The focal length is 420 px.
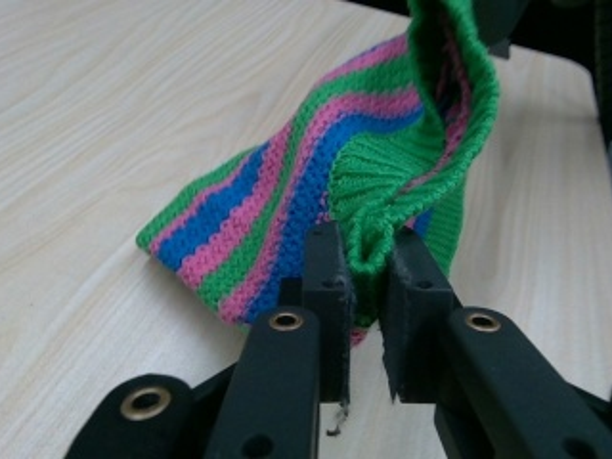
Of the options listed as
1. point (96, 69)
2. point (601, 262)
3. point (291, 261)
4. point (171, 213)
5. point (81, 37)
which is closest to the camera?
point (291, 261)

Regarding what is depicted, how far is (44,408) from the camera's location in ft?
0.456

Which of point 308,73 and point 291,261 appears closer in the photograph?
point 291,261

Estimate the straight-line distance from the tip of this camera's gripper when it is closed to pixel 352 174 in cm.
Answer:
2.5

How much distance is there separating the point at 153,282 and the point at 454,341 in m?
0.139

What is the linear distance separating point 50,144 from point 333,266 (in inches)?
8.27

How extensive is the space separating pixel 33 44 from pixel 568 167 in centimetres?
37.7

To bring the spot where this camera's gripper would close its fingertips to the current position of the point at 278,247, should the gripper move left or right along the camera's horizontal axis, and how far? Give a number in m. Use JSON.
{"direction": "left", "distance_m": 0.023}

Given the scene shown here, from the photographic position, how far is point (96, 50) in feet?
0.994

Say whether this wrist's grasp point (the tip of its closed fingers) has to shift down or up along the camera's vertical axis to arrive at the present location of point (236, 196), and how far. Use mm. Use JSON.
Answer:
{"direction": "up", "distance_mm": 21}

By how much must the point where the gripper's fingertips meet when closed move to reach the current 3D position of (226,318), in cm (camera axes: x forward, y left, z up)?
(2.9, 4.1, -2.3)

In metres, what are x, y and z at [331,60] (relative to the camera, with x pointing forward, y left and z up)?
(0.327, -0.021, 0.134)

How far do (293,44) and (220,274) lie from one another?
25.2 cm

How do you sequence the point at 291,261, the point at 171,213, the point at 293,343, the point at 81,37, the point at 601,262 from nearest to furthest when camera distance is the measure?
1. the point at 293,343
2. the point at 291,261
3. the point at 171,213
4. the point at 601,262
5. the point at 81,37

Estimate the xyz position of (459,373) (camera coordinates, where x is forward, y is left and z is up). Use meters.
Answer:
(0.065, -0.024, -0.023)

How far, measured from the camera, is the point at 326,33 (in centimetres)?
36.2

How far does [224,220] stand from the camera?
0.165m

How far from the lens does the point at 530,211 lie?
0.228 meters

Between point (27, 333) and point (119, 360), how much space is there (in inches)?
1.43

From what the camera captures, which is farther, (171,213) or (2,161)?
(2,161)

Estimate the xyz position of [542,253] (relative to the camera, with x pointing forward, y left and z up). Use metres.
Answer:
(0.207, -0.121, -0.012)

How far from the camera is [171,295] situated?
17.2 cm

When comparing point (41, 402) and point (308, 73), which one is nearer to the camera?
point (41, 402)

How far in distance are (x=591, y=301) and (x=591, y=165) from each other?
120 millimetres

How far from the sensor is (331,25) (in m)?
0.373

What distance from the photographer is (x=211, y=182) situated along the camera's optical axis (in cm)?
17.7

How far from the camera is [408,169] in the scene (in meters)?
0.117
